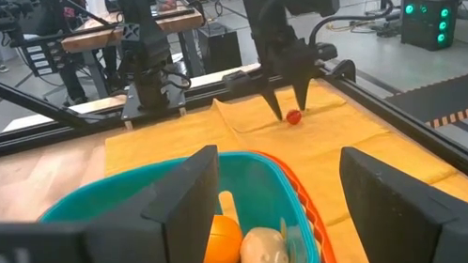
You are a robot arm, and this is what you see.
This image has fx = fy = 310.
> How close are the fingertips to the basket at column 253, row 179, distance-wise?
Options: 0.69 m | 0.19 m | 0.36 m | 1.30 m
0.19 m
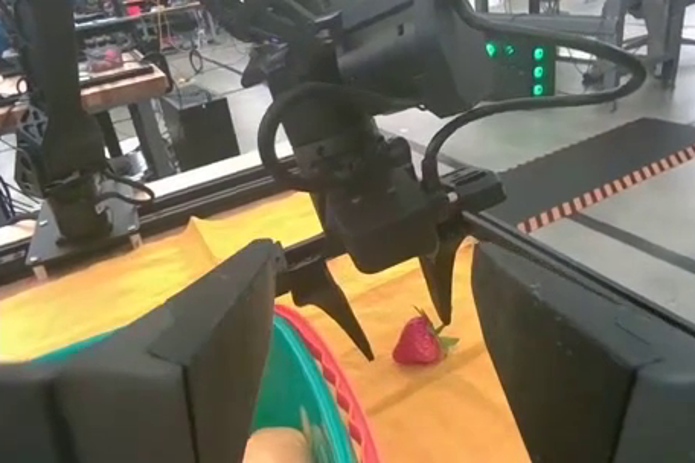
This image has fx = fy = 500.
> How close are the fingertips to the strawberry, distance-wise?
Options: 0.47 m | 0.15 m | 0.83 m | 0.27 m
0.27 m
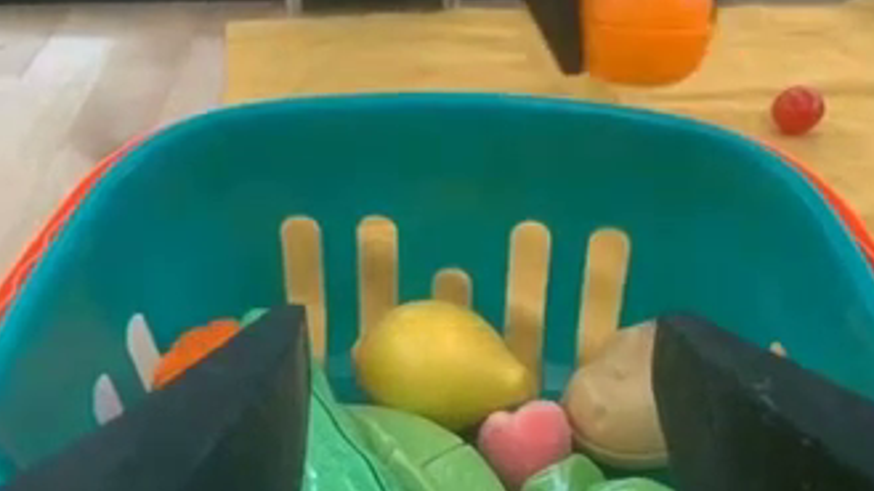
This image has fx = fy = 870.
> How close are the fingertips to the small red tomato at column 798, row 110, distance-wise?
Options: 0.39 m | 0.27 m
0.39 m
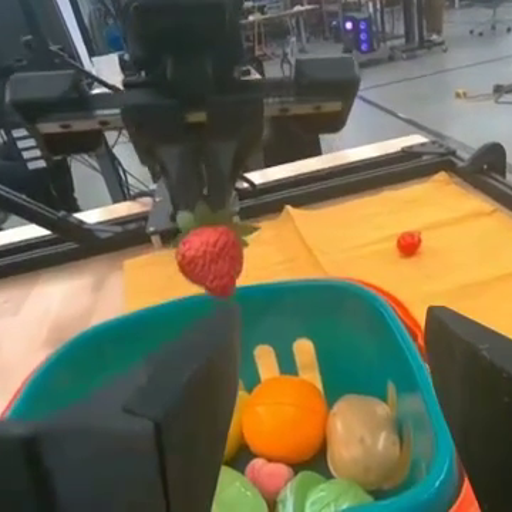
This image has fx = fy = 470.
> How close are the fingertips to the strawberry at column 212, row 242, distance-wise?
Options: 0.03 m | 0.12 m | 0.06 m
0.12 m
